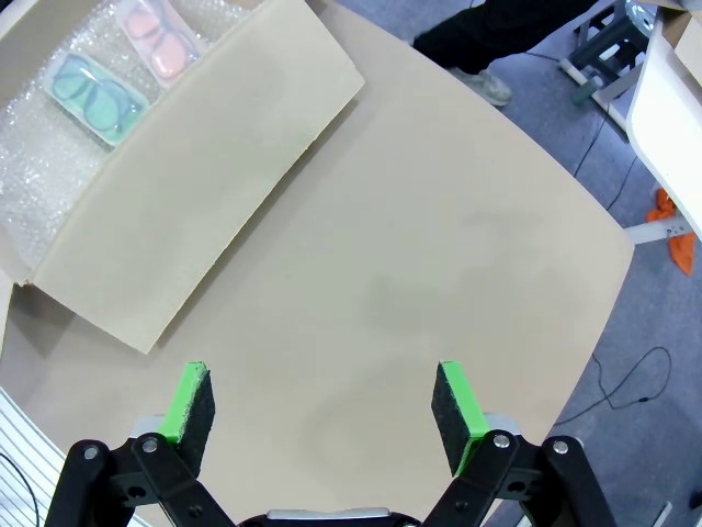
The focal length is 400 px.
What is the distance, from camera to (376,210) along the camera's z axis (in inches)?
14.97

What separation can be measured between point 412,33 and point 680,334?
183.4 centimetres

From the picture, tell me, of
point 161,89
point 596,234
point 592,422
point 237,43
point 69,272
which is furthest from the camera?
point 592,422

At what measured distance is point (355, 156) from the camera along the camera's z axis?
0.383m

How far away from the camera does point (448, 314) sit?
0.379 m

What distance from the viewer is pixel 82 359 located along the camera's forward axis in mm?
328

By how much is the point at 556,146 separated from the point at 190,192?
150.9cm

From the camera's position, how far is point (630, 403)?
1350 mm

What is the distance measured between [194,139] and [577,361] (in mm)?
448

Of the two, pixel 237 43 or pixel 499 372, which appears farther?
pixel 499 372

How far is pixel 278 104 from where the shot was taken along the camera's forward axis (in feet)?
1.053

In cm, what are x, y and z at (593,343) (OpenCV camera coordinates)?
(28.3, 8.4, 39.8)

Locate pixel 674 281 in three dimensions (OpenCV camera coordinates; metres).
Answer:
(1.515, 0.048, 1.423)

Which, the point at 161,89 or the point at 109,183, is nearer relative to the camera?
the point at 109,183

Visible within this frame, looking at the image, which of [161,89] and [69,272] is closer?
[69,272]

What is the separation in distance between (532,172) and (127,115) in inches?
17.18

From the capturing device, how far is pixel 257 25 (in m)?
0.285

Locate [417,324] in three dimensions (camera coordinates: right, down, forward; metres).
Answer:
(0.063, 0.051, 0.375)

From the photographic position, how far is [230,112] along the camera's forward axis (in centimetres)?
29.8

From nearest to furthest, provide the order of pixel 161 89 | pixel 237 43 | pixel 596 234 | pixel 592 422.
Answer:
pixel 237 43, pixel 161 89, pixel 596 234, pixel 592 422

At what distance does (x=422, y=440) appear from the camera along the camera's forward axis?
1.196ft

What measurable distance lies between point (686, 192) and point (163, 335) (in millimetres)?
743

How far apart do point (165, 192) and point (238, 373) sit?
17.5 centimetres
